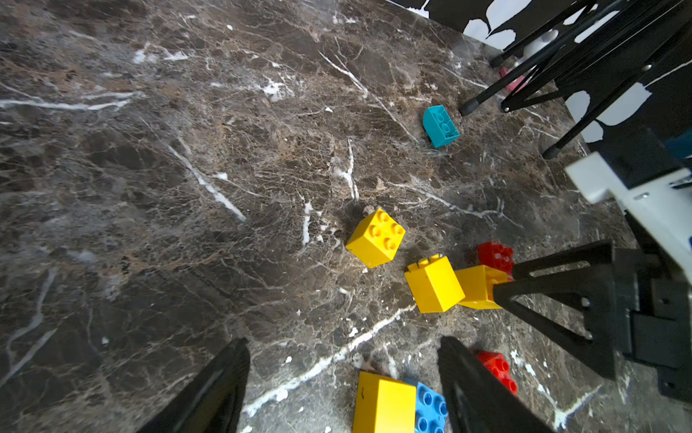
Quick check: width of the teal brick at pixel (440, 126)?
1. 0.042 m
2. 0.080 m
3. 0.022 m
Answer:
1. 0.042 m
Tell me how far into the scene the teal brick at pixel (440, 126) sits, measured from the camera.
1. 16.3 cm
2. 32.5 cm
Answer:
2. 32.5 cm
